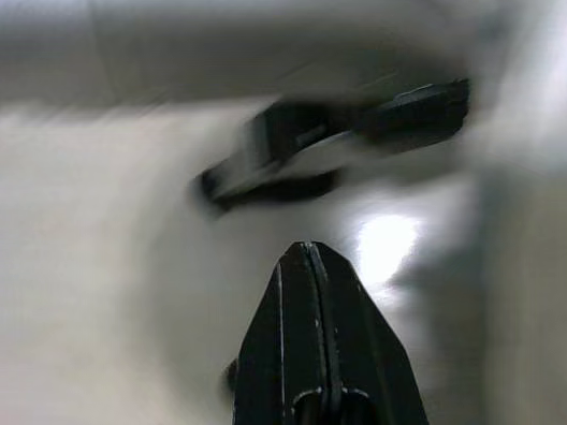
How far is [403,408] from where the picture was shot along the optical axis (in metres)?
0.067

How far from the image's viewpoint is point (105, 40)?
0.146 metres

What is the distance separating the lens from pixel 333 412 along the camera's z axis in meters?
0.068

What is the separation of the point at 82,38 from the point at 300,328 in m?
0.129

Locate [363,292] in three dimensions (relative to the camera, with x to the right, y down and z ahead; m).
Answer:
(0.016, 0.016, 0.089)

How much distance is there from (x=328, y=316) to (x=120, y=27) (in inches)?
4.72

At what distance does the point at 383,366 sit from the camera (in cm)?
7.2

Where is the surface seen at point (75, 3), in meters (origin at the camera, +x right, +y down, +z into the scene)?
(-0.068, -0.068, 0.138)

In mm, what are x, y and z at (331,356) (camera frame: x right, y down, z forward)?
(8, 24, 72)

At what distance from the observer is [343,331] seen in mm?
77

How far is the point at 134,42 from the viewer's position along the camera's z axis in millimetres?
147

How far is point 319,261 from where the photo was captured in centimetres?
9.6

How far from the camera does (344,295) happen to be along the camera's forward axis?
8.5 centimetres

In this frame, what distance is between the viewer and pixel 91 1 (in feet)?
0.451
